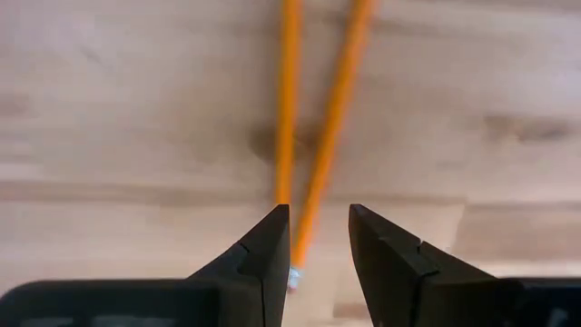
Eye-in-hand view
<question>Would the jaws have to travel up or down in the wrist-cam image to be aimed directly at the yellow-orange pencil @ (x=341, y=89)? Reply in plain English.</question>
<answer>Up, in its own frame.</answer>
<question>The yellow-orange pencil @ (x=341, y=89): still ahead of the fingertips after they advance 0.02 m in the direction they face? Write 1 for yes and 0 for no.</question>
<answer>1</answer>
<question>How far apart sideways are the gripper tips and the yellow-orange pencil @ (x=341, y=89), and in what direction? Reply in plain English.</question>
<answer>Should be 0.009 m to the right.</answer>
